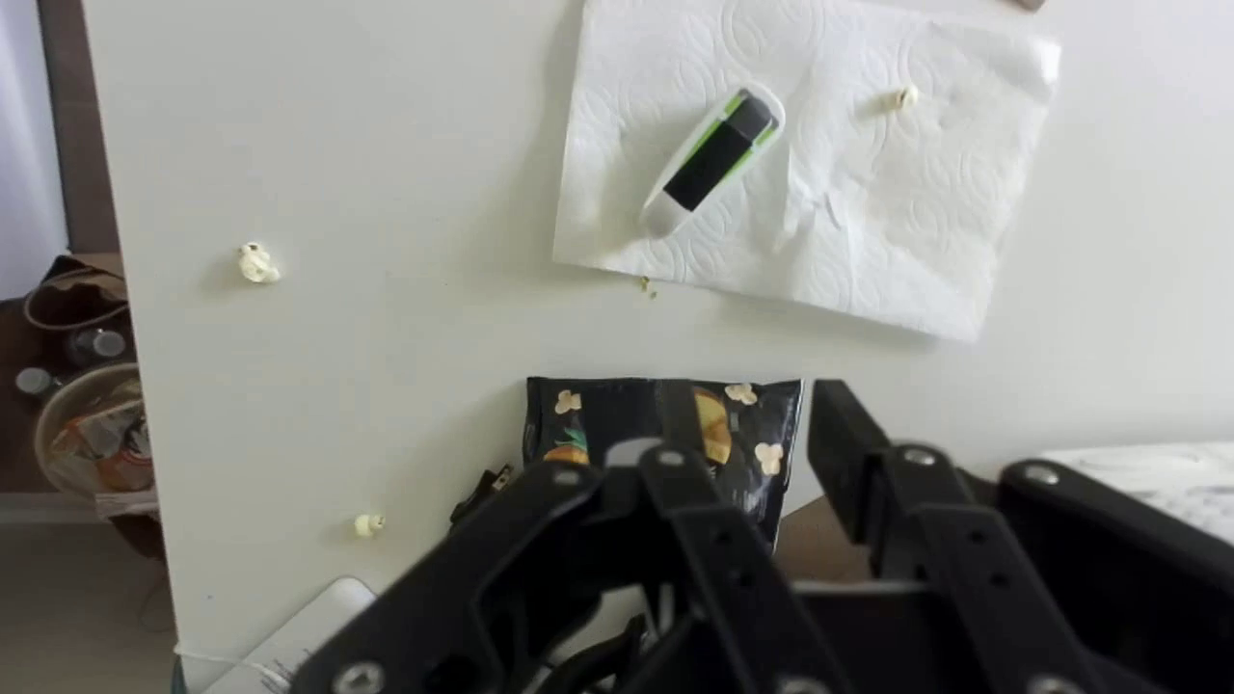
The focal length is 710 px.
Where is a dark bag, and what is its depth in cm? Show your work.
Position in the image: (627, 410)
Opposite edges: (523, 422), (788, 462)
Span in the image = sqrt((788 - 523)^2 + (462 - 422)^2) = 268 px
Real span ≈ 16.6 cm
Depth = focal length * real span / span in the image = 710 * 16.6 / 268 = 44.0 cm
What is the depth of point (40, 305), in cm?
79.2
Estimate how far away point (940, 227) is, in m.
0.43
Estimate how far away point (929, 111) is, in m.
0.42
